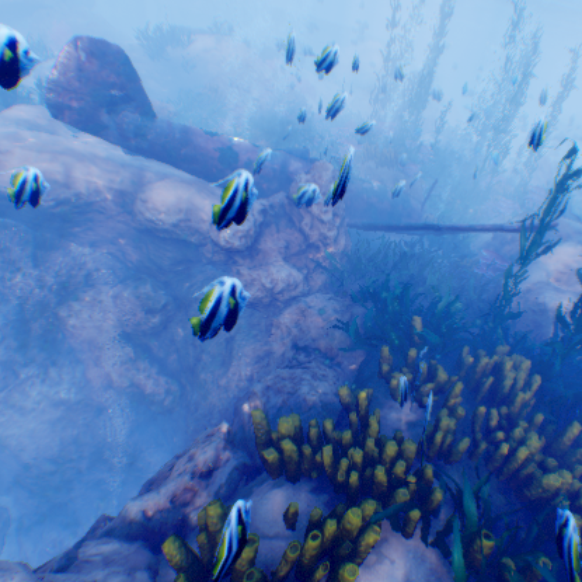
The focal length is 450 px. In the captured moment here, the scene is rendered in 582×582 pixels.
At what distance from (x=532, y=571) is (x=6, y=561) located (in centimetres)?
457

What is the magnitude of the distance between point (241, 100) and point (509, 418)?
21.7m

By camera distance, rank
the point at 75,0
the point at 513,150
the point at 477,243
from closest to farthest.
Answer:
the point at 477,243, the point at 75,0, the point at 513,150

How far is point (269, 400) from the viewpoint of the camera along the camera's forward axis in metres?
6.70

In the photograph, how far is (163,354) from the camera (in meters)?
13.0

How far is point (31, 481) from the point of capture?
13.9m

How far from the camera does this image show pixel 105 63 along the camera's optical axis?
32.2ft

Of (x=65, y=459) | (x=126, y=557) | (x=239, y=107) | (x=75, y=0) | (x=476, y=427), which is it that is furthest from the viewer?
(x=75, y=0)

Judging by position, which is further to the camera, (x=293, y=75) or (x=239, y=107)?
(x=293, y=75)

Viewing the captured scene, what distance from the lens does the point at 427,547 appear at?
4.32 m

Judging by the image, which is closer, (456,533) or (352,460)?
(456,533)

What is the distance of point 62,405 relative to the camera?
12.8 m

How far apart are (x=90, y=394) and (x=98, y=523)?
25.0 ft

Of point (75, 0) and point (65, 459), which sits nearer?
point (65, 459)

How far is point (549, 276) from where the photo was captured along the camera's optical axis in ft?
33.5

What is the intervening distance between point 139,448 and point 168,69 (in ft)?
63.3

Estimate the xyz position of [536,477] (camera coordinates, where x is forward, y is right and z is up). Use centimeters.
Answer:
(477, 283, -214)

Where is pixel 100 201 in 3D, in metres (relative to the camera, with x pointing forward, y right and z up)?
(11.88, -4.59, 2.20)

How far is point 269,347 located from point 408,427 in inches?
189

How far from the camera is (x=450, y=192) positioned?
18366 mm

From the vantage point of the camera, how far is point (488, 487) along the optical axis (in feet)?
16.5

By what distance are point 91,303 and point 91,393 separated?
2.49 metres

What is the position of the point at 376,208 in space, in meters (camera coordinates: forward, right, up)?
(13.92, 2.76, 2.60)
